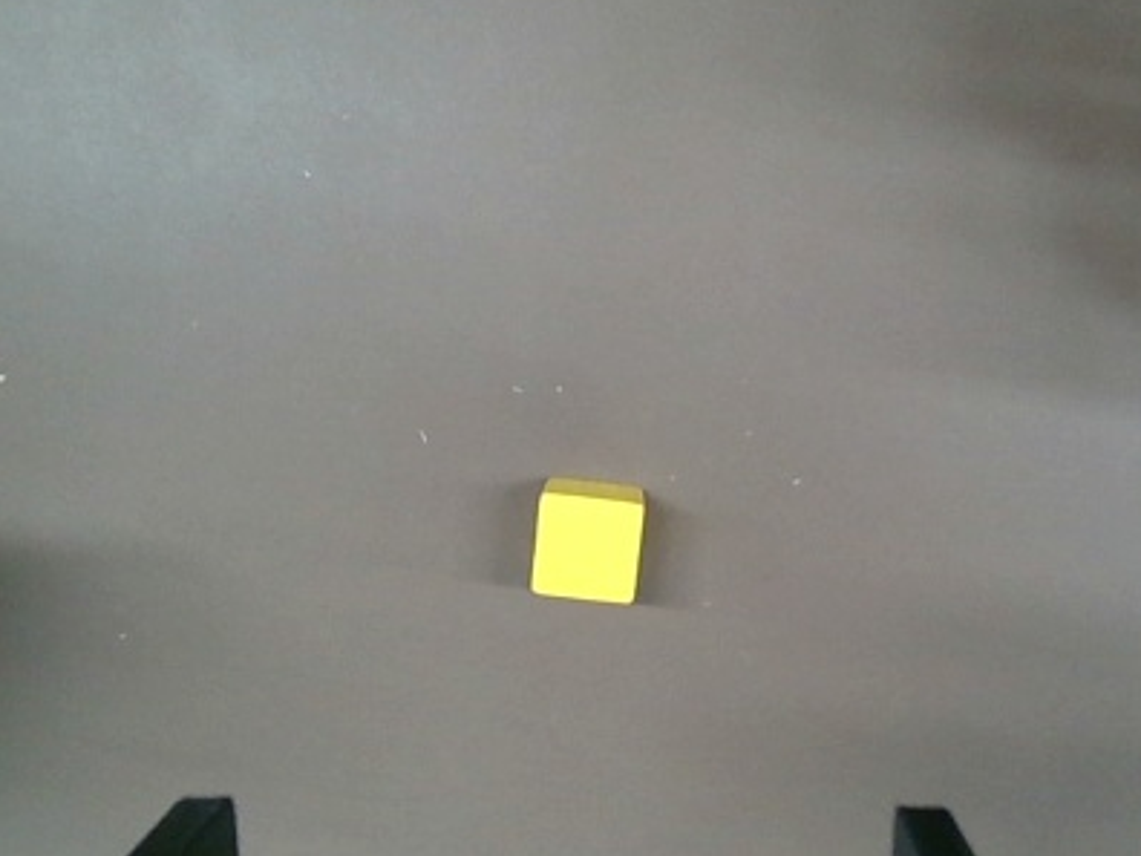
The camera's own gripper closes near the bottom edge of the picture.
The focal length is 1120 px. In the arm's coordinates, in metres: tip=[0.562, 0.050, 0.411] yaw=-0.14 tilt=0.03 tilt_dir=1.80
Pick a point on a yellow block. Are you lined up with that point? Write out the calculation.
Yellow block: pixel (592, 543)
Spot straight below the gripper: (630, 474)
Gap right in the picture ~ -0.017 m
Gap up in the picture ~ -0.023 m
Picture right, in the arm's axes = (cos(yaw), sin(yaw)) = (cos(-0.14), sin(-0.14)) = (0.990, -0.140)
Picture up, in the arm's axes = (-sin(yaw), cos(yaw)) = (0.140, 0.990)
Move = gap right * picture right + gap up * picture up = -0.017 * (0.990, -0.140) + (-0.023) * (0.140, 0.990) = (-0.020, -0.020) m
Target = tip + move = (0.562, 0.050) + (-0.020, -0.020) = (0.542, 0.030) m
Distance to move = sqrt((-0.020)**2 + (-0.020)**2) = 0.028 m
Lined up (within 0.02 m)? 0.028 >= 0.02, so no
